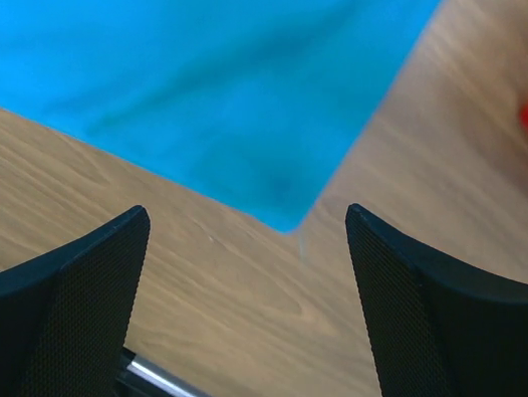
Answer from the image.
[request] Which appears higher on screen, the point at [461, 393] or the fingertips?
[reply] the fingertips
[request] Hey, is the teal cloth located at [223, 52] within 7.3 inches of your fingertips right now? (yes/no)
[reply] yes
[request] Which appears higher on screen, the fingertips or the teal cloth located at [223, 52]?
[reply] the teal cloth located at [223, 52]
